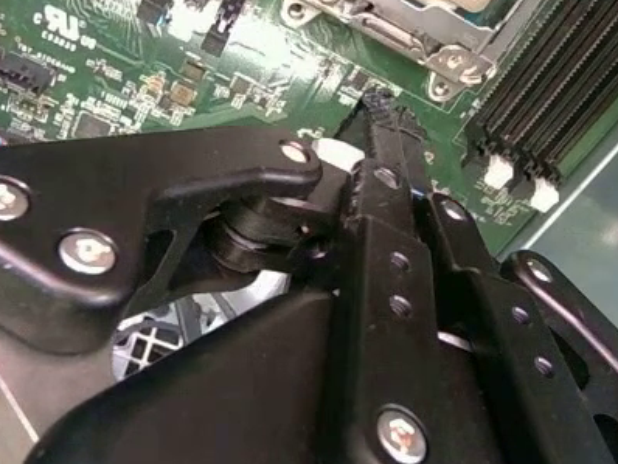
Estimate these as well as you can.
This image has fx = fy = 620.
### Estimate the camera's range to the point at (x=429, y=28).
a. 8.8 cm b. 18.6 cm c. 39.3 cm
b

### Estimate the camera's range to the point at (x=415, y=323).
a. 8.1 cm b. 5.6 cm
a

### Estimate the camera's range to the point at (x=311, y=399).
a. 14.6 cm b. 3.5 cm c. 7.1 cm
c

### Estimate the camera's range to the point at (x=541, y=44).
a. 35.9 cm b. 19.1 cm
b

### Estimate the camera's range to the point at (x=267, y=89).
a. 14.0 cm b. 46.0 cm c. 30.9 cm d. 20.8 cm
d

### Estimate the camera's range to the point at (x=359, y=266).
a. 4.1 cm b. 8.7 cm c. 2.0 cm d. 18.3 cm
b

